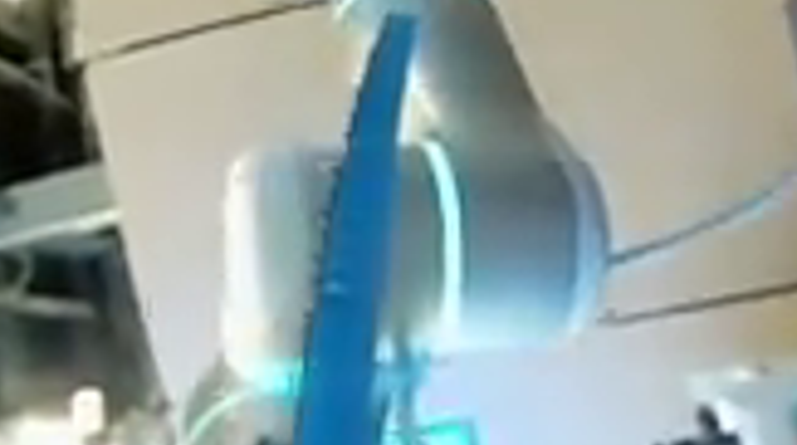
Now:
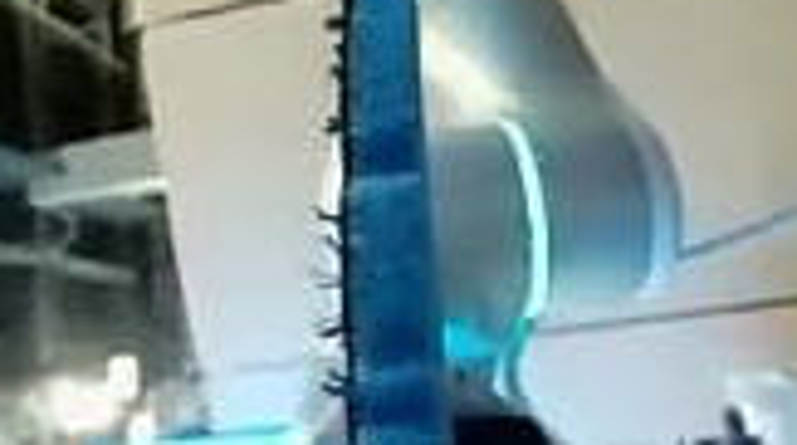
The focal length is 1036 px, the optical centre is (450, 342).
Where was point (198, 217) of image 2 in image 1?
[153, 248]
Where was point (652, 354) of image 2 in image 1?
[623, 356]
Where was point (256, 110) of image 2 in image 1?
[208, 136]
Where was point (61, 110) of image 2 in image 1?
[7, 150]
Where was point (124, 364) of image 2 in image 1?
[88, 399]
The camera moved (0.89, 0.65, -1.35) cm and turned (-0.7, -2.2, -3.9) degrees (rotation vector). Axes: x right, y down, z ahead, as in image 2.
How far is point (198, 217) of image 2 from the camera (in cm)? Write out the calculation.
Match in image 1: (153, 248)
Lens distortion: too large to triangulate
Depth ≈ 225.5 cm
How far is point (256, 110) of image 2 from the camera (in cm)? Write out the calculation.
Match in image 1: (208, 136)
Lens distortion: too large to triangulate
Depth ≈ 220.5 cm
